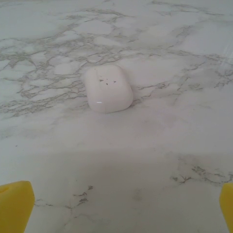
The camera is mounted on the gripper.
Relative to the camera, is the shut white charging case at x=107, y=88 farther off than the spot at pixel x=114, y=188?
yes

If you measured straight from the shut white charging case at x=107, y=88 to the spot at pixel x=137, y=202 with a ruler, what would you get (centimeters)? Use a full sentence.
The shut white charging case at x=107, y=88 and the spot at pixel x=137, y=202 are 10.4cm apart.

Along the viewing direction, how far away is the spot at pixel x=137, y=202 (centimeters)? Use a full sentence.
The spot at pixel x=137, y=202 lies at roughly 14.0cm from the camera.

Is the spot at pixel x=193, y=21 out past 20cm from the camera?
yes

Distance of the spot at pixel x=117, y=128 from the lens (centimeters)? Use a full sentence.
The spot at pixel x=117, y=128 appears at a camera distance of 18.0cm.

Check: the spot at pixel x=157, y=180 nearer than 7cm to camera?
no

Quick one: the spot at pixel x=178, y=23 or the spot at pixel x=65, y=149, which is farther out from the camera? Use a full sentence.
Between the spot at pixel x=65, y=149 and the spot at pixel x=178, y=23, the object deeper in the scene is the spot at pixel x=178, y=23.

